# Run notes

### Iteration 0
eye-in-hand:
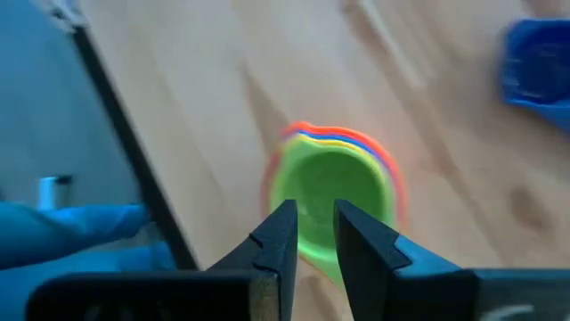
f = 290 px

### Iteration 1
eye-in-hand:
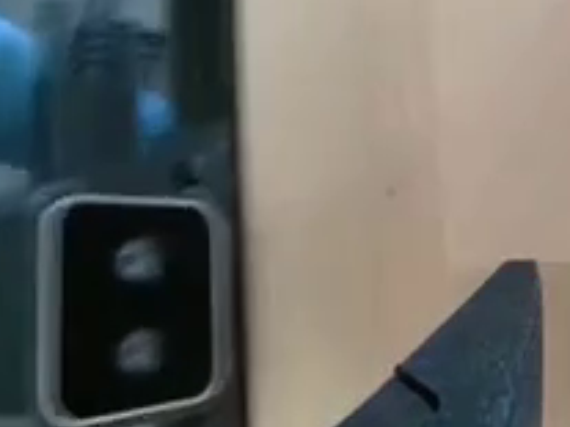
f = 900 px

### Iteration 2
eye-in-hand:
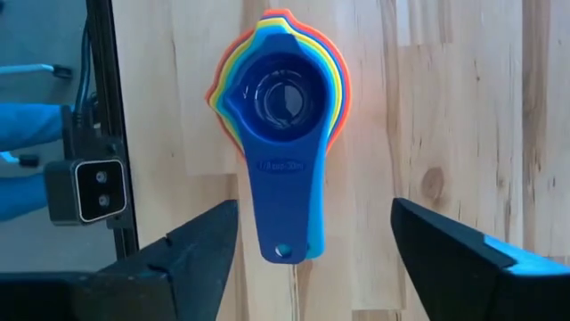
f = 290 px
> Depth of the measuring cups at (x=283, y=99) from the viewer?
0.17 meters
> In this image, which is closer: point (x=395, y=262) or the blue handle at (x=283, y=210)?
the blue handle at (x=283, y=210)
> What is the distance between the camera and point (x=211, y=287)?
0.08 meters
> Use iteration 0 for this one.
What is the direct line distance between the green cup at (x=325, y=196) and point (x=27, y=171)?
1.82 meters
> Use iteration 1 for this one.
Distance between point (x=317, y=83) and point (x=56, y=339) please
0.08 meters
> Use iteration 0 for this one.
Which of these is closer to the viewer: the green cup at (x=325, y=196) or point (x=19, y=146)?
the green cup at (x=325, y=196)
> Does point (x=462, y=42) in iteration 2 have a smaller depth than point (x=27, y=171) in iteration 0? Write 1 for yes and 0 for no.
1
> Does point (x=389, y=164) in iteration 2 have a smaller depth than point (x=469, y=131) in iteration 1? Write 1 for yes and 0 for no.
0
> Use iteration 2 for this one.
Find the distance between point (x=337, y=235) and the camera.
0.24 meters
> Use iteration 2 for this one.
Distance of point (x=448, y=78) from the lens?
0.22 meters
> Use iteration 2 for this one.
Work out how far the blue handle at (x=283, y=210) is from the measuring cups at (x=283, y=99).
0.07 meters
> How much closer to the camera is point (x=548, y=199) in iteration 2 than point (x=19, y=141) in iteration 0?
1.21 meters
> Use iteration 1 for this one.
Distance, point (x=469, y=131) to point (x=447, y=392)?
0.12 meters
